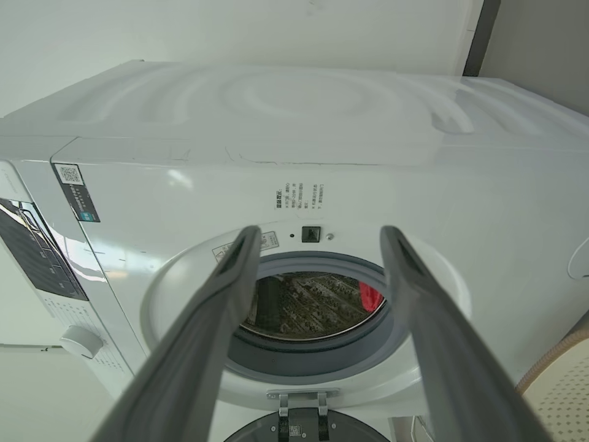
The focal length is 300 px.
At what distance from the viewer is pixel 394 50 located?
754mm

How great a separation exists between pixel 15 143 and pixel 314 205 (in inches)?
11.70

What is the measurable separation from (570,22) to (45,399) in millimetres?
1895

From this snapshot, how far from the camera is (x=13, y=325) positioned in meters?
1.274

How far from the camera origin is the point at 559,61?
1.708ft

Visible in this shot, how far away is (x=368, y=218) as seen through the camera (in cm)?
31.9

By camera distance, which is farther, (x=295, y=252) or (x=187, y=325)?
(x=295, y=252)

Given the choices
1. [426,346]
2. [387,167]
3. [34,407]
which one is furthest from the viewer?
[34,407]

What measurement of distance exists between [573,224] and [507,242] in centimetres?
8.2

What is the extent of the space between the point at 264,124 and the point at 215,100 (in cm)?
11.8

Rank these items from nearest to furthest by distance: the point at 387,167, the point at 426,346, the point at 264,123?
the point at 426,346 → the point at 387,167 → the point at 264,123

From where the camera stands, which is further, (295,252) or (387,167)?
(295,252)

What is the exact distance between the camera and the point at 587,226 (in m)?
0.333

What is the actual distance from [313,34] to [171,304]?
2.265ft

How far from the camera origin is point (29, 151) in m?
0.291

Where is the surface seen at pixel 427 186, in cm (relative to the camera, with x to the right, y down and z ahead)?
(13.4, -3.5, 29.7)

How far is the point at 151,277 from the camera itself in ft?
1.217

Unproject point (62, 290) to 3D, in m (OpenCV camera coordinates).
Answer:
(-0.295, 0.088, 0.397)

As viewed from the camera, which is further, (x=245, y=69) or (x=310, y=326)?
(x=310, y=326)

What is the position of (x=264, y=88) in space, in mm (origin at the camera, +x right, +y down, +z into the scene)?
(-51, -224, 514)

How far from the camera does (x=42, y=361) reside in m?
1.245

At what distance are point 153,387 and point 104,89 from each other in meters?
0.519

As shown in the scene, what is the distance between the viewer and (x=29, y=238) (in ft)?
1.134
